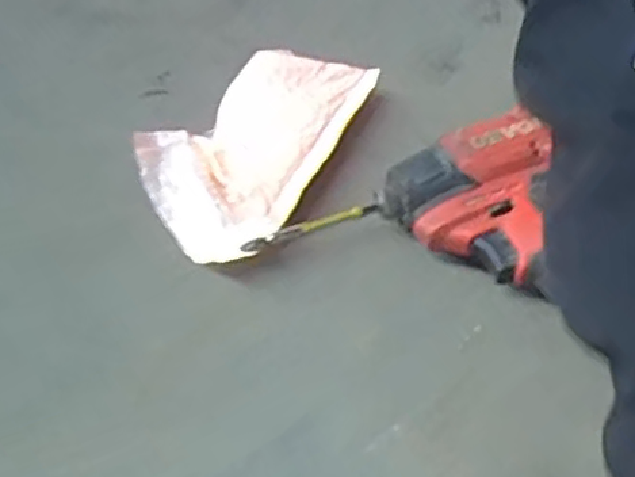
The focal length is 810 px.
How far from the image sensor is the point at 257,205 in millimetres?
494

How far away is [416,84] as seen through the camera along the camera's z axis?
0.598 m

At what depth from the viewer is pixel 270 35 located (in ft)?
2.439

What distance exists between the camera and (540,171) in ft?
1.495

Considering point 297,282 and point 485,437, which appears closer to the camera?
point 485,437

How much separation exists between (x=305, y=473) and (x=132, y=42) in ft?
1.235

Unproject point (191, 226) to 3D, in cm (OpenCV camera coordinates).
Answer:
(-7.5, -0.7, 48.9)

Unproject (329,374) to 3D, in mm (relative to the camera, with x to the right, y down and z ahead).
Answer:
(6, 72, 430)

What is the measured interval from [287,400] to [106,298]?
139mm

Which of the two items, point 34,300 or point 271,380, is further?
point 34,300

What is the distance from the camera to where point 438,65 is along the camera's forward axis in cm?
61.7

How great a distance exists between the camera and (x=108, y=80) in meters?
0.644

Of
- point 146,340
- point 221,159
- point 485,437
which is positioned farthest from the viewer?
point 221,159

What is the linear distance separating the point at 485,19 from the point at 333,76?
156mm

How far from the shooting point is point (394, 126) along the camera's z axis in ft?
1.867

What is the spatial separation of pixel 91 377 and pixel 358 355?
0.147 metres

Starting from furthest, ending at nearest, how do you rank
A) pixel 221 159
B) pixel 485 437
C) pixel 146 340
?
1. pixel 221 159
2. pixel 146 340
3. pixel 485 437

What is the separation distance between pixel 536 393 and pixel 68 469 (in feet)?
0.788

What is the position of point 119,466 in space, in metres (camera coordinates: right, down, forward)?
(-0.099, 0.115, 0.411)

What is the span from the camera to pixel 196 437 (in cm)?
41.8

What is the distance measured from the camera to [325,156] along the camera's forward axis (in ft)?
1.724

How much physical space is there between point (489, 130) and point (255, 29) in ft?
1.101
